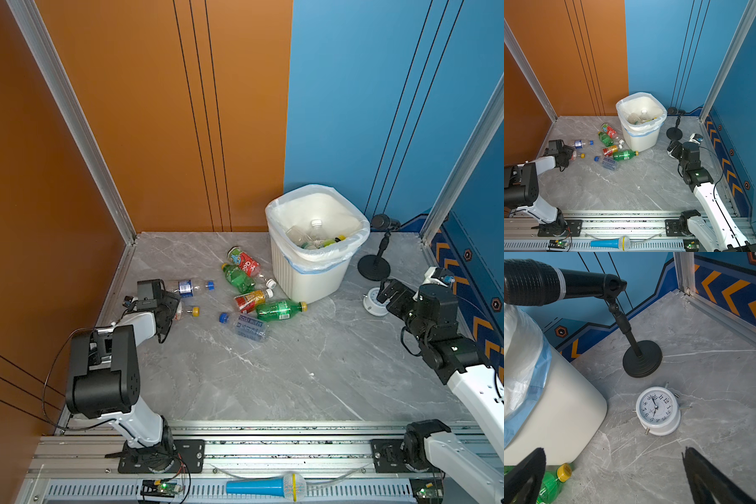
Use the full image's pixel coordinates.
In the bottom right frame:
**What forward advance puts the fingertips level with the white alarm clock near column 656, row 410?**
6.4 in

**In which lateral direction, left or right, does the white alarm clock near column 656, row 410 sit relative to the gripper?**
right

